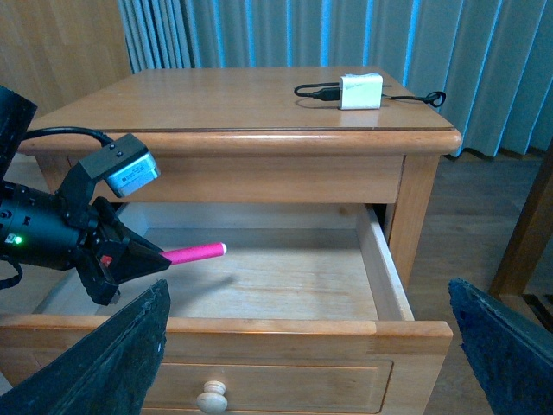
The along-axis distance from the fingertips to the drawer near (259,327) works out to 4.0 in.
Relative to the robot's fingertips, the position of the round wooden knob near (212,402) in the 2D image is lower.
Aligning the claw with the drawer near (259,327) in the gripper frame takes 0.8 in to the left and 5.2 in down.
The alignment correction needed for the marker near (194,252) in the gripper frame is 3.8 in to the left and 5.9 in down.
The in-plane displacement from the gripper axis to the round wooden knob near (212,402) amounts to 2.4 in to the left and 7.9 in down.
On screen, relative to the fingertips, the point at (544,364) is lower.
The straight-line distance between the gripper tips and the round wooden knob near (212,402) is 8.9 in.
